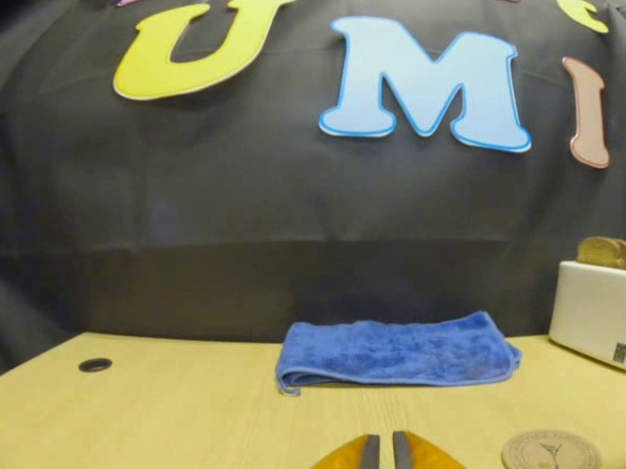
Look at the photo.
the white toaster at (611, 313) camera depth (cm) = 34.9
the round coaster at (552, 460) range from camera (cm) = 17.2
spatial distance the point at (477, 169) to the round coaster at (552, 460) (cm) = 52.1
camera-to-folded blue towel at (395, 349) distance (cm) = 43.9
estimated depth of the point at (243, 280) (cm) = 54.9
